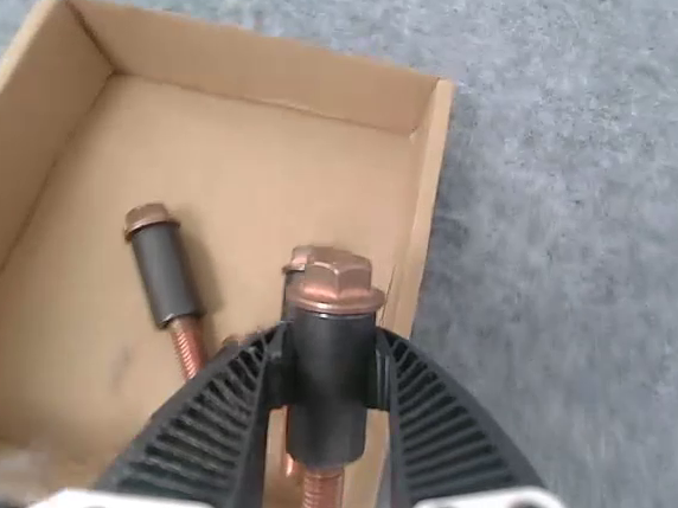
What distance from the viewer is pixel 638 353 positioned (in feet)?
0.616

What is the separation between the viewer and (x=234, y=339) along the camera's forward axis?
0.192 meters

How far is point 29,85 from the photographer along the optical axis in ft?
0.622

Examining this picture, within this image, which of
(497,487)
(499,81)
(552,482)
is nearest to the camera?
(497,487)

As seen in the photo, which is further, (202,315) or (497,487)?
(202,315)

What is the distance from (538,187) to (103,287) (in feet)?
0.563

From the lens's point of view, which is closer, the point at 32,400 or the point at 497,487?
the point at 497,487

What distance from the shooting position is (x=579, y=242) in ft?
0.669

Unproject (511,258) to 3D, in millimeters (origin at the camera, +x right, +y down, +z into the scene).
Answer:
(66, 2, 203)

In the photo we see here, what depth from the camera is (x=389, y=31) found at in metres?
0.242

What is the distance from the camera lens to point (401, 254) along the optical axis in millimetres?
183

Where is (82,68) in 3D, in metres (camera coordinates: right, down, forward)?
(-0.098, -0.072, 0.210)

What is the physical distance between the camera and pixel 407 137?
0.218 m

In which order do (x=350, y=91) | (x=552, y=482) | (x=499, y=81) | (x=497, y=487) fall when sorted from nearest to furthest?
1. (x=497, y=487)
2. (x=552, y=482)
3. (x=350, y=91)
4. (x=499, y=81)

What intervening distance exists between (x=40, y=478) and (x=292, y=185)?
0.127 metres

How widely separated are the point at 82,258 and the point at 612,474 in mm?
200

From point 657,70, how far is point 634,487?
17.5cm

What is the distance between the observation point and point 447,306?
0.197 metres

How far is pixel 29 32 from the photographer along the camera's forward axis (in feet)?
0.615

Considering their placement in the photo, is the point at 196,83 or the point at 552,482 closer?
the point at 552,482

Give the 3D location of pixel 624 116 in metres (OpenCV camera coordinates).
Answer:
(0.122, -0.059, 0.223)

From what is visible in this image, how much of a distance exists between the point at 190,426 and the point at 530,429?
130mm

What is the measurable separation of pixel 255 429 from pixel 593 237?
0.163m
